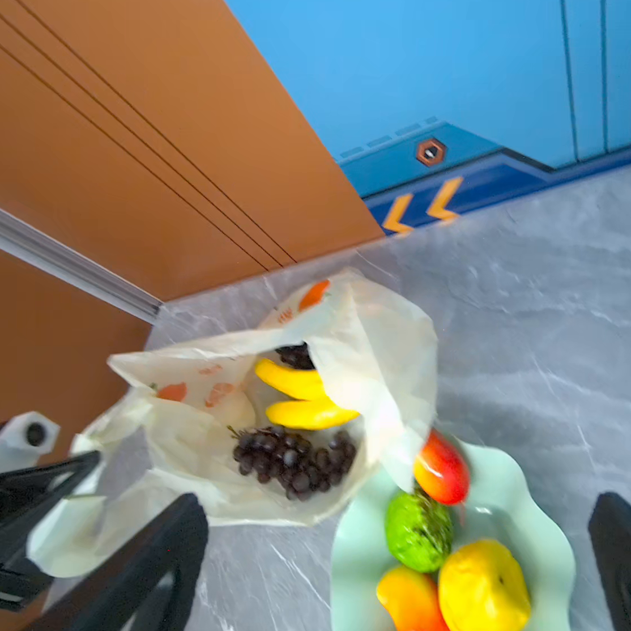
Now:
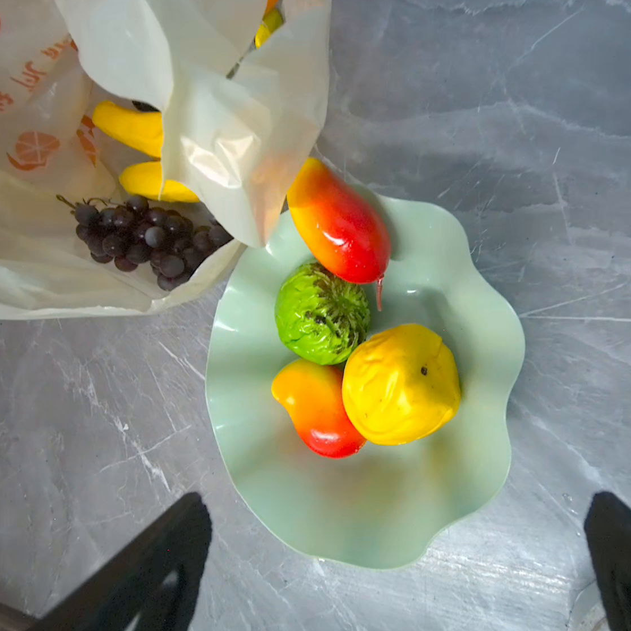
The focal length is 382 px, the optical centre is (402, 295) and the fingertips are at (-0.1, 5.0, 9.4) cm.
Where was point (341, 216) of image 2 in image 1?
[439, 457]
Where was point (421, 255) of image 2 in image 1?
[490, 483]
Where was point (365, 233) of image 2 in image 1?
[453, 469]
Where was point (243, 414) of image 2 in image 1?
[351, 616]
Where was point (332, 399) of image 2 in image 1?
[429, 603]
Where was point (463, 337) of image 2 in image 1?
[527, 551]
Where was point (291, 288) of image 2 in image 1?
[401, 507]
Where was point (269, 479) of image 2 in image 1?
out of view
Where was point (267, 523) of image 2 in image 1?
out of view
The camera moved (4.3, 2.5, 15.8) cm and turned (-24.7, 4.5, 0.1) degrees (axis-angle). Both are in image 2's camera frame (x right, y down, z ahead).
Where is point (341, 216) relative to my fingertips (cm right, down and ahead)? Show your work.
Same point in image 1: (439, 457)
Lens distortion: small, but non-square pixels can throw off triangulation
Estimated depth ≈ 22.8 cm
Right of the camera ≈ -3.6 cm
Down from the camera ≈ -4.4 cm
Offset = (right, down, depth) - fingertips = (-3.6, -4.4, 22.8) - (-0.1, 5.0, 9.4) = (-3.5, -9.4, 13.4) cm
Between the fingers? no
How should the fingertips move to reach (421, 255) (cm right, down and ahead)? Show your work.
Same point in image 1: (490, 483)
Lens distortion: small, but non-square pixels can throw off triangulation
Estimated depth ≈ 27.3 cm
Right of the camera ≈ 1.3 cm
Down from the camera ≈ -2.6 cm
Offset = (right, down, depth) - fingertips = (1.3, -2.6, 27.3) - (-0.1, 5.0, 9.4) = (1.4, -7.6, 17.9) cm
Between the fingers? no
